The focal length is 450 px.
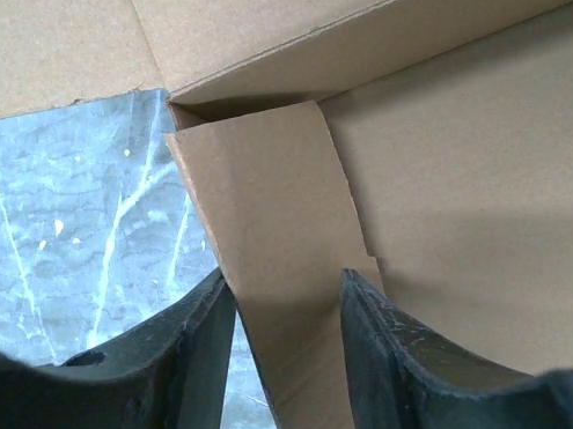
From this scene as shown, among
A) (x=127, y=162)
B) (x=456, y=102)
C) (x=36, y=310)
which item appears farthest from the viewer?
(x=36, y=310)

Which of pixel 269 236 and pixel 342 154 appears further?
pixel 342 154

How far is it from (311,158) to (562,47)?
0.299ft

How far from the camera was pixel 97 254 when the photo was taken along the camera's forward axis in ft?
0.669

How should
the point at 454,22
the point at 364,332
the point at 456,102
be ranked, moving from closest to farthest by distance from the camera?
the point at 364,332 < the point at 454,22 < the point at 456,102

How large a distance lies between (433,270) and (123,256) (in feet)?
0.436

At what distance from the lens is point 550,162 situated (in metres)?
0.162

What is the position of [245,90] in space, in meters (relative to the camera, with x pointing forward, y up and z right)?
(0.120, 0.033, -0.011)

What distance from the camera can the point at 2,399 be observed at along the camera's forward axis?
3.6cm

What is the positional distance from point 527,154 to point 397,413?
12.7 centimetres

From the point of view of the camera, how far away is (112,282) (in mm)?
206

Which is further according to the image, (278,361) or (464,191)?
(464,191)

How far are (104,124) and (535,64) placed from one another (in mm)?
165

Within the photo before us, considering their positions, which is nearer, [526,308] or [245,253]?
[245,253]

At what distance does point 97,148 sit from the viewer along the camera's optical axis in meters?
0.192

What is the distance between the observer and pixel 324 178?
0.157 m

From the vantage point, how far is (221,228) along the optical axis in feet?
0.376

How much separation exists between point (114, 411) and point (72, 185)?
16.4 centimetres

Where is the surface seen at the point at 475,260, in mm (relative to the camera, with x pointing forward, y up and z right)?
(173, -18, 73)

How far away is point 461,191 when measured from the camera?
170 mm

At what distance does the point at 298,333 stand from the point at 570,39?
5.13 inches

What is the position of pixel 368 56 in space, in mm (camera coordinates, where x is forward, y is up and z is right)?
(126, 44, 23)

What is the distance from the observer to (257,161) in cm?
12.8
